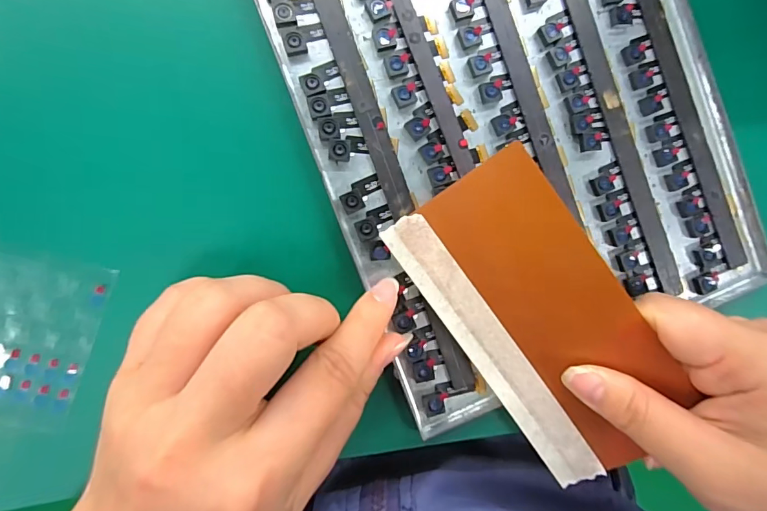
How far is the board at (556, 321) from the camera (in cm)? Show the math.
Edge pixels: (449, 186), (643, 456)
Actual span ≈ 13.0 cm
Span in pixels = √((643 - 449)² + (456 - 186)²) = 332 px
Focal length ≈ 430 px
Distance from the camera = focal length · actual span / span in pixels = 430 · 13.0 / 332 = 16.8 cm
